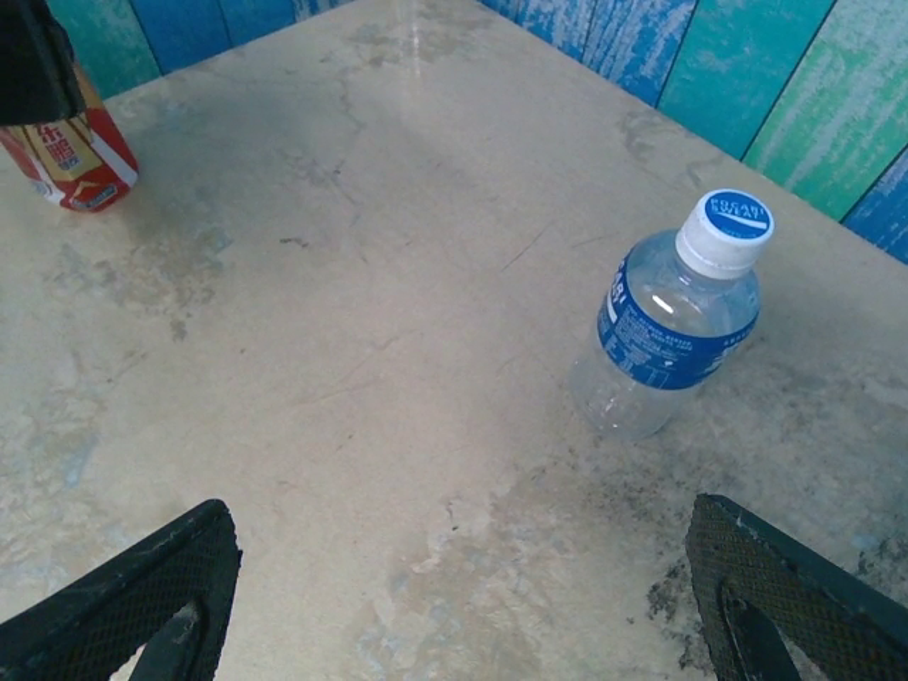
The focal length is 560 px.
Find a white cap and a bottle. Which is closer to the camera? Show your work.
White cap: at (727, 233), depth: about 20.6 cm
Bottle: at (678, 308), depth: about 23.3 cm
Comparison: 20.6 < 23.3
Closer: white cap
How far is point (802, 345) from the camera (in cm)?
36.8
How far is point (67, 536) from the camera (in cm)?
29.6
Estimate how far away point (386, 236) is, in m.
0.414
